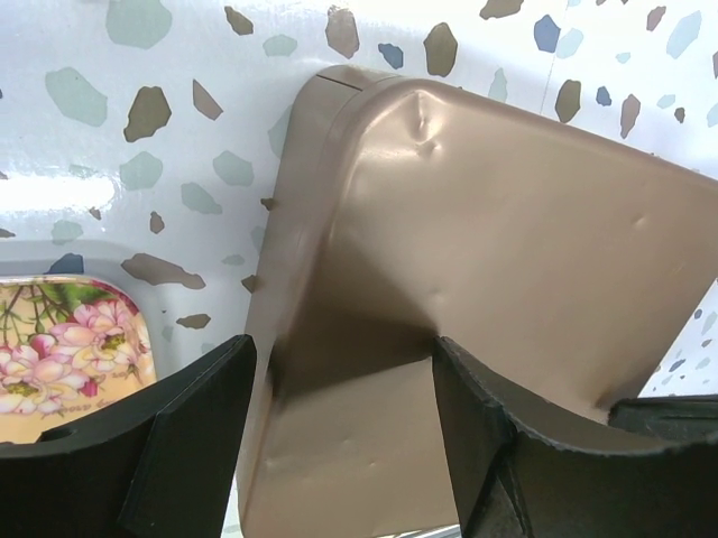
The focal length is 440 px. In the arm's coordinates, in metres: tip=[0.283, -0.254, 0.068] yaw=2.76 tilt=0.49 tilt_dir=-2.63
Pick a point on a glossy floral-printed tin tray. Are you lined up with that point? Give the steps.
Glossy floral-printed tin tray: at (75, 353)
Where the gripper would land: (342, 344)
Gap right in the picture ~ -0.095 m
Gap up in the picture ~ -0.019 m
Picture right, in the arm's axes = (cos(yaw), sin(yaw)) = (cos(2.76), sin(2.76)) = (-0.928, 0.372)
Picture up, in the arm's axes = (-sin(yaw), cos(yaw)) = (-0.372, -0.928)
Move = gap right * picture right + gap up * picture up = -0.095 * (-0.928, 0.372) + (-0.019) * (-0.372, -0.928) = (0.095, -0.018) m
Goal = tip + move = (0.283, -0.254) + (0.095, -0.018) = (0.378, -0.272) m
Length of the move = sqrt(0.095**2 + (-0.018)**2) = 0.097 m
Lined up (within 0.02 m)? 0.097 >= 0.02, so no
